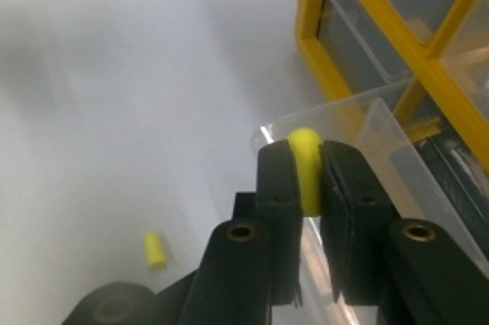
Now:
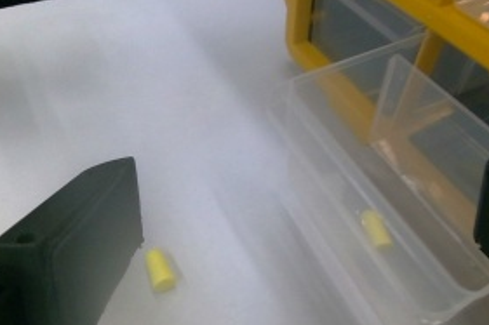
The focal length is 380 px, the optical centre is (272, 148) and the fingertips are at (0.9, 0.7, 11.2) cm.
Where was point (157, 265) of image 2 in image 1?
[152, 246]
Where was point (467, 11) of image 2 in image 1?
[450, 69]
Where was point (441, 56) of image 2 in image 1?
[423, 99]
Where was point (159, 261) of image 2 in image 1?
[154, 242]
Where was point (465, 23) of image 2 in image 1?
[445, 82]
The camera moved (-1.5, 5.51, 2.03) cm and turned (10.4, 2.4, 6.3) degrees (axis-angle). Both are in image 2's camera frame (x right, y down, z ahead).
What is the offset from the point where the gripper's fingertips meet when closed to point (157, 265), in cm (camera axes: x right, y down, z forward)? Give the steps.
Same point in image 1: (152, 246)
Lens distortion: small
Corrected for the turn = (152, 246) rotated by (-10.4, -2.4, -6.3) degrees = (142, 341)
Disparity in y = 341 − 265 = 76 px
Pixels from centre = 341 − 148 = 193 px
Depth = (focal length × move down − pixels from centre × move ahead) / disparity = (380 × 5.51 − 193 × 2.03) / 76 = (2093.8 − 391.79) / 76 = 1702.01 / 76 = 22.4 cm
Right of the camera = (x − centre x) × depth / focal length = (157 − 272) × 22.4 / 380 = -6.8 cm
Down from the camera = (y − centre y) × depth / focal length = (265 − 148) × 22.4 / 380 = 6.9 cm
Offset = (right, down, depth) − fingertips = (-6.8, 6.9, 22.4) − (0.9, 0.7, 11.2) = (-7.7, 6.2, 11.2) cm
Would the fingertips close on that exact spot? no
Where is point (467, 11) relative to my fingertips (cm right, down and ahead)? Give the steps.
Same point in image 1: (450, 69)
Lens distortion: small
Corrected for the turn = (450, 69) rotated by (-10.4, -2.4, -6.3) degrees = (421, 122)
Disparity in y = 122 − 11 = 111 px
Pixels from centre = 122 − 148 = -26 px
Depth = (focal length × move down − pixels from centre × move ahead) / disparity = (380 × 5.51 − (-26) × 2.03) / 111 = (2093.8 − (-52.78)) / 111 = 2146.58 / 111 = 19.3 cm
Right of the camera ≈ 10.0 cm
Down from the camera ≈ -7.1 cm
Offset = (right, down, depth) − fingertips = (10.0, -7.1, 19.3) − (0.9, 0.7, 11.2) = (9.1, -7.8, 8.1) cm
Would the fingertips close on that exact spot? no
